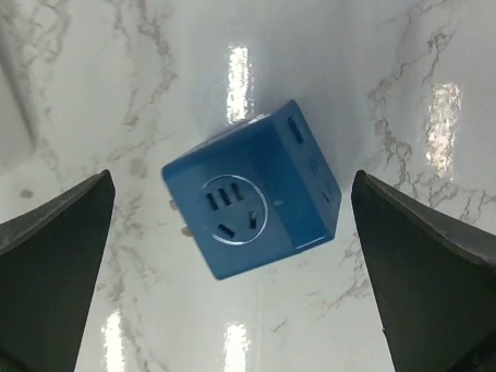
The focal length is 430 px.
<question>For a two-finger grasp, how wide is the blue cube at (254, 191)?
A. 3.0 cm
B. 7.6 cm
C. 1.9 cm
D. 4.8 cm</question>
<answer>B</answer>
